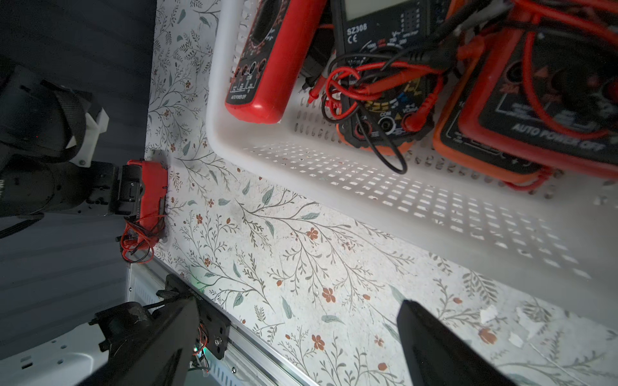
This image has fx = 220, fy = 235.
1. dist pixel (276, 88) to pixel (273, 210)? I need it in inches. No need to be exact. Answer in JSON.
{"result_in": 7}
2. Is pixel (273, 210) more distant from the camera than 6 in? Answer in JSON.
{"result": true}
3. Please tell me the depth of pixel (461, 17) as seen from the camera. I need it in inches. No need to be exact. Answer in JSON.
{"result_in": 6}
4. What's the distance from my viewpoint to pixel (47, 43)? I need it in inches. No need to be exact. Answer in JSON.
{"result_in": 16}
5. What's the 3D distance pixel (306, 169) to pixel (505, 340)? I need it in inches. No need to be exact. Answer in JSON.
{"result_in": 9}
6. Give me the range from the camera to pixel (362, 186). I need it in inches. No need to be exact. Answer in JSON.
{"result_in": 7}
